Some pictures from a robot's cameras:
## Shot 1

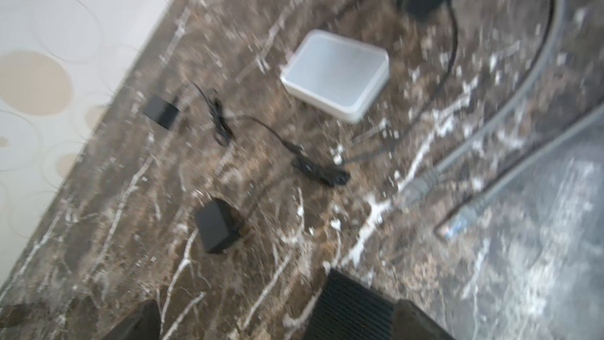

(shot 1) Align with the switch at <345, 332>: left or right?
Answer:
To bring the tool in line with the switch at <345, 332>, nudge it right.
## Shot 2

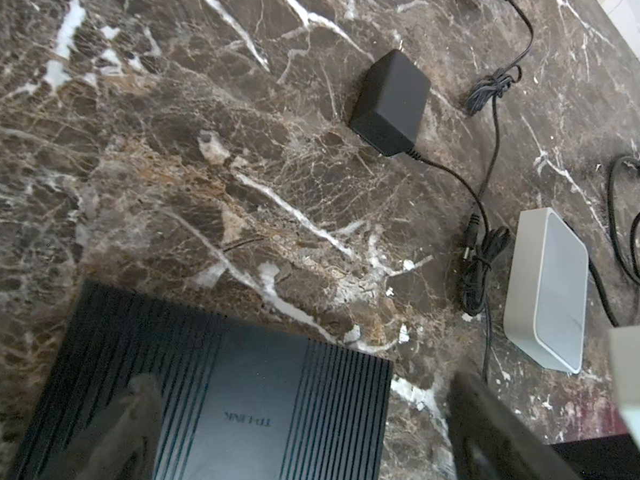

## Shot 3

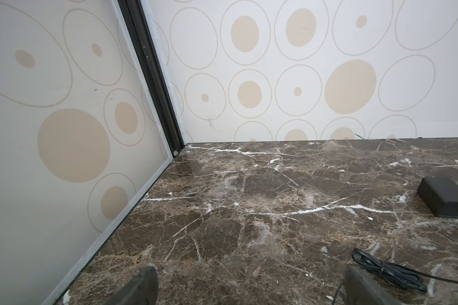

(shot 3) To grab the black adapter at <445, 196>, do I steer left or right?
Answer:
With respect to the fingers, the black adapter at <445, 196> is located on the right.
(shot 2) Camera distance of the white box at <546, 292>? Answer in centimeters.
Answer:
The white box at <546, 292> has a depth from the camera of 26.8 cm.
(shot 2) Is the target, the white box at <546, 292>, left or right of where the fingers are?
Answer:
Horizontally, the white box at <546, 292> is offset from the gripper to the right.
